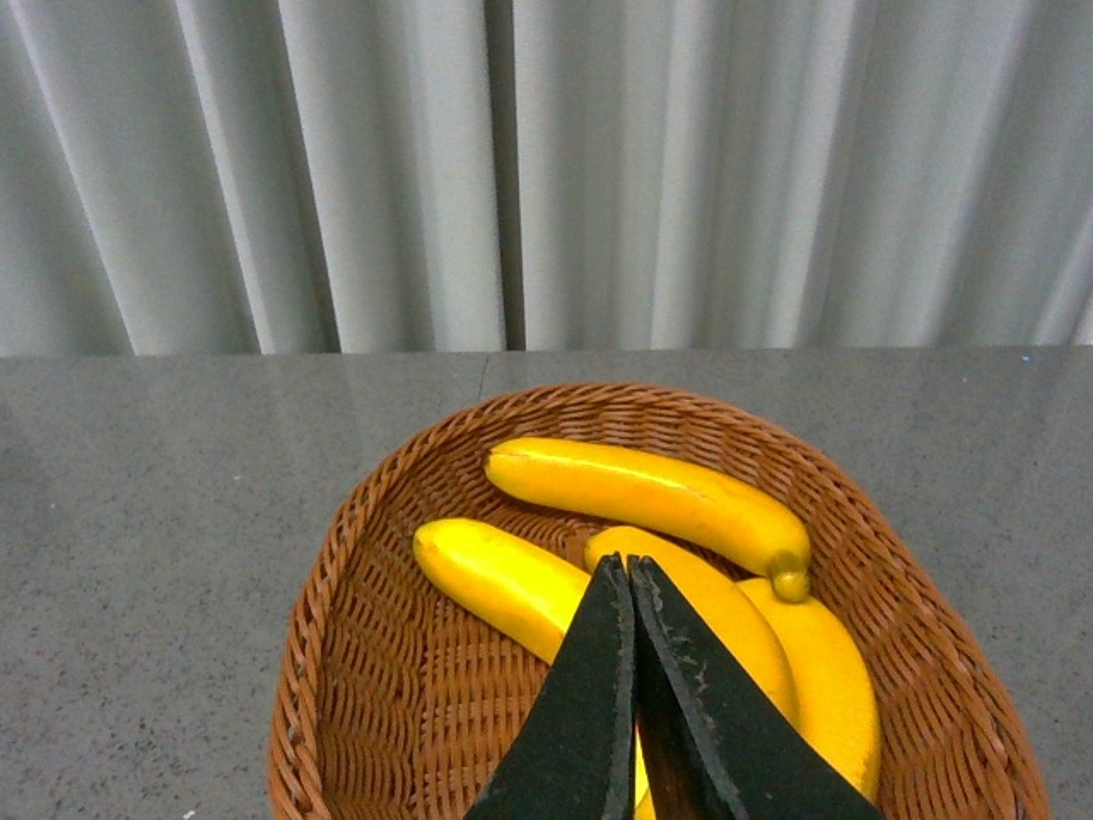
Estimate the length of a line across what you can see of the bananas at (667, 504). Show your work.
True size ≈ 17.4 cm
Edges: (505, 442), (809, 559)
Size in pixels = √((809 - 505)² + (559 - 442)²) = 326 px
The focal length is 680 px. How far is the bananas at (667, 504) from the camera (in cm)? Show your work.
Depth = focal length · true size / size in pixels = 680 · 17.4 / 326 = 36.3 cm
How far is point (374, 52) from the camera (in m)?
0.531
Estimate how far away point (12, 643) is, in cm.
33.9
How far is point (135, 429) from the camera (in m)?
0.519
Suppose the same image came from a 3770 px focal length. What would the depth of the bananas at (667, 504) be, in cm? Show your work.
Depth = focal length · true size / size in pixels = 3770 · 17.4 / 326 = 201.2 cm
